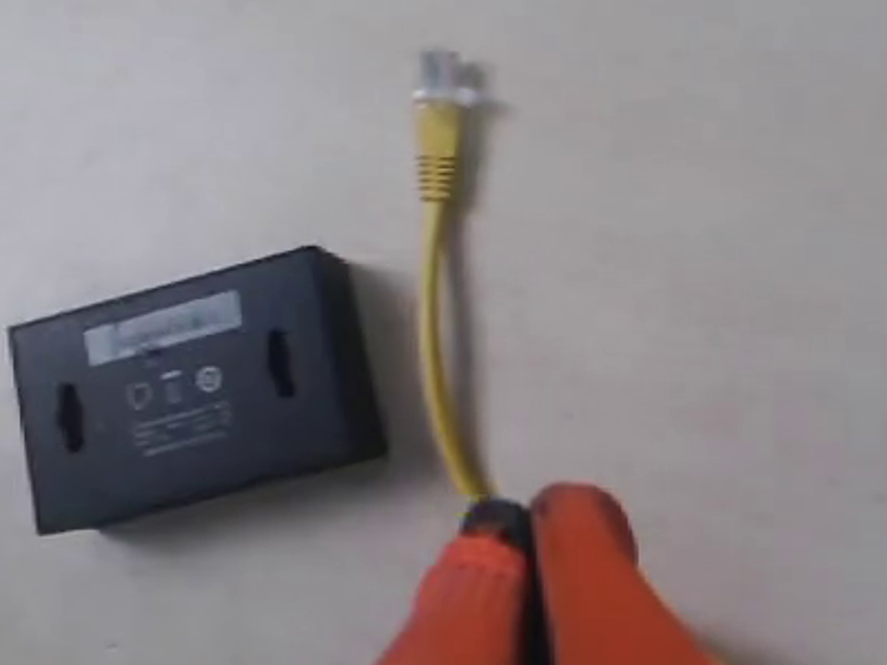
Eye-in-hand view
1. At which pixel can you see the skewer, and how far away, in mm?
skewer not visible
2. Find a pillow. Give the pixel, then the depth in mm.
no pillow in this image
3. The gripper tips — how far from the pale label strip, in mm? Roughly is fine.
174 millimeters
